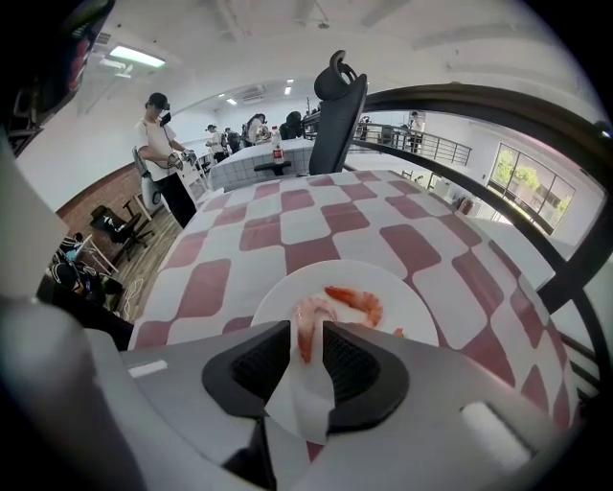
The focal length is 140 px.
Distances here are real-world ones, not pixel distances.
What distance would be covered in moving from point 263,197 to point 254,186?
0.10 m

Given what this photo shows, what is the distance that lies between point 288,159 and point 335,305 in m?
1.01

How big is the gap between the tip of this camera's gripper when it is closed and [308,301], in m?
0.03

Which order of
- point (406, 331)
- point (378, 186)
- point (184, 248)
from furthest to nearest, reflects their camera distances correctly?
1. point (378, 186)
2. point (184, 248)
3. point (406, 331)

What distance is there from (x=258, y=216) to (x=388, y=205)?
244mm

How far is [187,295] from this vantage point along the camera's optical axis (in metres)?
0.15

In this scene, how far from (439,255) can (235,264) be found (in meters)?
0.27

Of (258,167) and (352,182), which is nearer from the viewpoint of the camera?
(352,182)

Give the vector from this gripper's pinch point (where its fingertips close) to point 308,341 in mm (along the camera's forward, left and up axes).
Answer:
(3, -9, -25)

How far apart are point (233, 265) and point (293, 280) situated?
9.2 cm

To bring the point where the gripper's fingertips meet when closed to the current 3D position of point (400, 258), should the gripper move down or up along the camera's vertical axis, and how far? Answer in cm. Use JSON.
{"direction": "up", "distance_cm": 4.1}

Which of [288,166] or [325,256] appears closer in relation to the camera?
[325,256]

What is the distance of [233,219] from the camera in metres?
0.26

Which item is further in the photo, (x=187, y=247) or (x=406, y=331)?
(x=187, y=247)

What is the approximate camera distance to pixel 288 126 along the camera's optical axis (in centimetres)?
173.4

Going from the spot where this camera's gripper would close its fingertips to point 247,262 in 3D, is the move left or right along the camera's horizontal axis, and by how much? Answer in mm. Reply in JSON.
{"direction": "left", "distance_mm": 69}

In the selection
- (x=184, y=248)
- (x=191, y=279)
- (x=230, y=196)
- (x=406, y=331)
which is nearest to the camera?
(x=406, y=331)

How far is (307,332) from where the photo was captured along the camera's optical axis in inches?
4.26

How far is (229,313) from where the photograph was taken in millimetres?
130

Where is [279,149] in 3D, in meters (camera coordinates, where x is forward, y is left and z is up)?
(0.764, 0.163, 0.599)

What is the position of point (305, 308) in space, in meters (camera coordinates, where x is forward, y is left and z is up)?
(0.129, 0.001, -0.055)

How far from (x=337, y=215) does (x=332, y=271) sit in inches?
4.87

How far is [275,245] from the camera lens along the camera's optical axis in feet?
0.65

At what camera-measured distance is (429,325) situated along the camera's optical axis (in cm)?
9.2

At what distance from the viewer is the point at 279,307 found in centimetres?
12.5

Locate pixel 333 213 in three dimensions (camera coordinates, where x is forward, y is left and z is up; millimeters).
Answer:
(239, -46, 60)

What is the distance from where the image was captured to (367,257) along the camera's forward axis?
0.17 m
